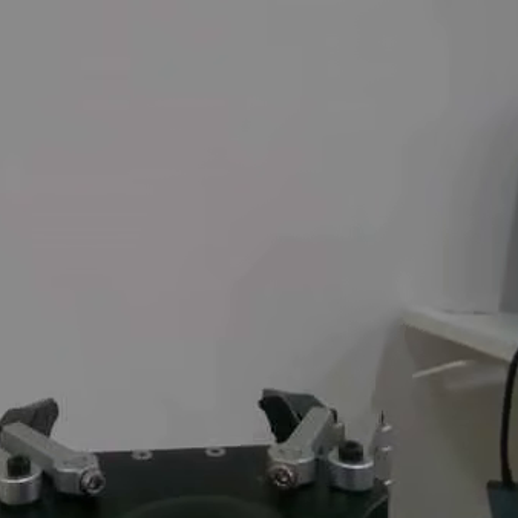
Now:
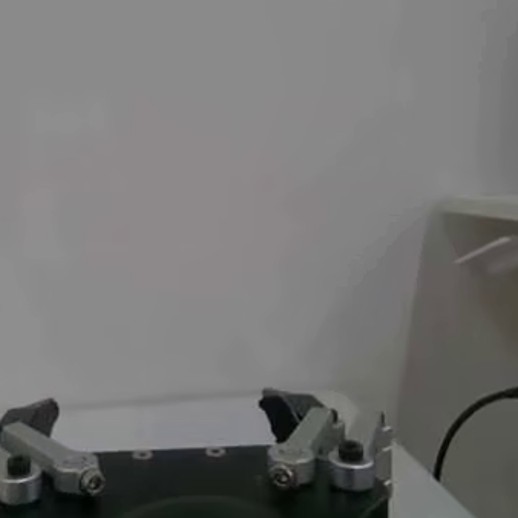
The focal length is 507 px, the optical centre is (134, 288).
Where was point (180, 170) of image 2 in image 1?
[147, 251]
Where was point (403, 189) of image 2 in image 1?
[367, 296]
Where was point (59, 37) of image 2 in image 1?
[41, 107]
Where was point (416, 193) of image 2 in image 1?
[379, 302]
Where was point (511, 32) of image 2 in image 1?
[477, 161]
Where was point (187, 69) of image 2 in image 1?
[165, 154]
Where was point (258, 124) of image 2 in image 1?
[229, 216]
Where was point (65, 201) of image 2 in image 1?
[26, 267]
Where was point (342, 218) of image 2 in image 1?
[304, 318]
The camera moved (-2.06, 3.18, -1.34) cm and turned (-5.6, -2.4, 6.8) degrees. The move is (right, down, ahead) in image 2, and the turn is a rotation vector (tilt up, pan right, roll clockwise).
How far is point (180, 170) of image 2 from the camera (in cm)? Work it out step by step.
Match in image 1: (147, 251)
Lens distortion: small
With the camera's turn undone = (147, 251) rotated by (5.6, 2.4, -6.8) degrees = (161, 198)
Disparity in y = 198 - 170 = 28 px
Pixels from centre = 198 - 288 = -90 px
Depth = (focal length * move down - pixels from centre * move ahead) / disparity = (507 * 3.18 - (-90) * (-1.34)) / 28 = (1612.26 - 120.6) / 28 = 1491.66 / 28 = 53.3 cm
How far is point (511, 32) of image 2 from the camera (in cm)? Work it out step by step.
Match in image 1: (477, 161)
Lens distortion: too large to triangulate
Depth by eye: about 48.6 cm
